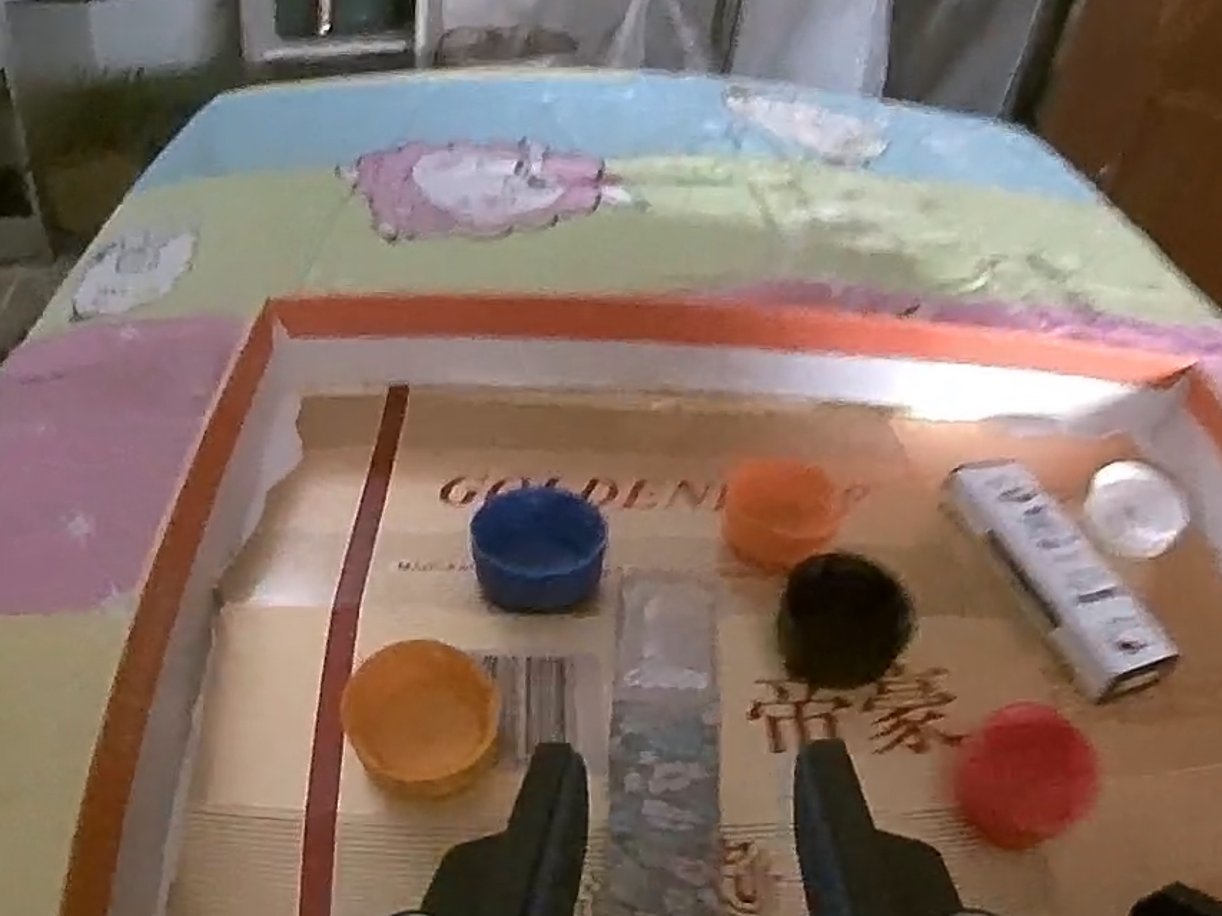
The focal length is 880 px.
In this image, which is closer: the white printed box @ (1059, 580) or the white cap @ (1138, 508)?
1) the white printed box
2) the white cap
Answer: 1
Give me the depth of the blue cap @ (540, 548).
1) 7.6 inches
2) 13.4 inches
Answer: 1
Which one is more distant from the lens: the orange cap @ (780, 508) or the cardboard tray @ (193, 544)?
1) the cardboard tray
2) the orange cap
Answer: 2
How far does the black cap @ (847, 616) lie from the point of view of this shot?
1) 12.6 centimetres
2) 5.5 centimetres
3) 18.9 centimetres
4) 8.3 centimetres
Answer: 3
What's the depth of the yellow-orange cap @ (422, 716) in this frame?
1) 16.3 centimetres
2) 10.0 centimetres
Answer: 1
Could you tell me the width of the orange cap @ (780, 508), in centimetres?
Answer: 2.9 centimetres
